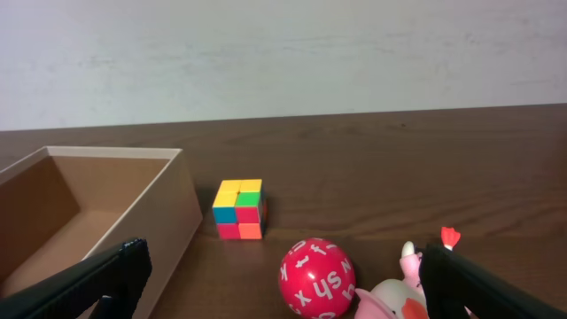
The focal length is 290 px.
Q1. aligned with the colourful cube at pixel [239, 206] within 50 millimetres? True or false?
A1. False

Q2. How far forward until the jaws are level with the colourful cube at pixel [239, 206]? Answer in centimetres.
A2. Estimated 18.4 centimetres.

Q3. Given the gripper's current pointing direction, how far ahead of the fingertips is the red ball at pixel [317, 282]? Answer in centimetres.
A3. Looks like 8.5 centimetres.

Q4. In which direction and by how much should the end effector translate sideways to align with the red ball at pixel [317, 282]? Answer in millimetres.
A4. My estimate is 27 millimetres to the right.

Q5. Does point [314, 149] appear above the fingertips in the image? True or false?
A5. True.

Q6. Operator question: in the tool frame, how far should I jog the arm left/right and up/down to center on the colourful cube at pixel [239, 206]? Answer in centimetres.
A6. You'd move 4.5 centimetres to the left and 10.2 centimetres down.

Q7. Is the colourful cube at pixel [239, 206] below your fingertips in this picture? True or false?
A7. False.

